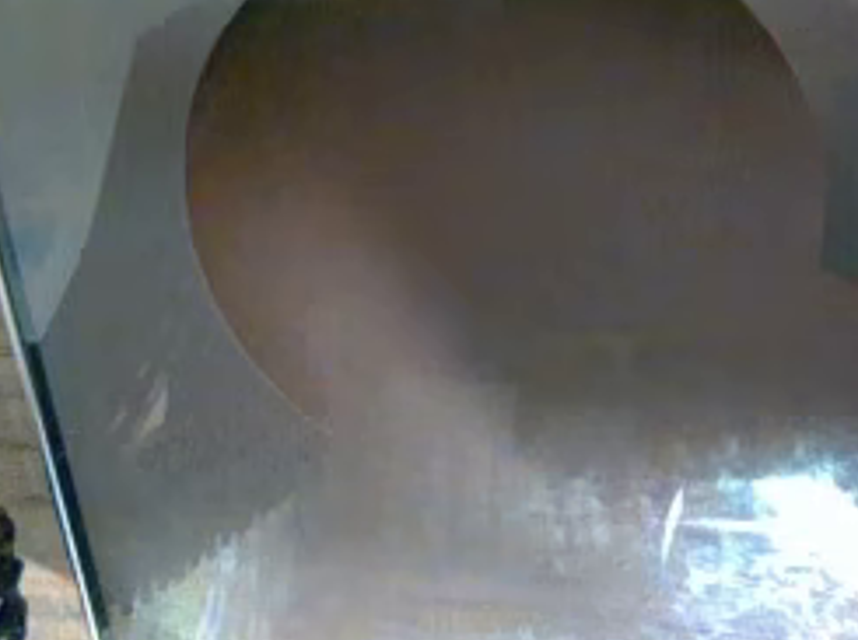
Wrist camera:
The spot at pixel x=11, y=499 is 0 mm above the table.
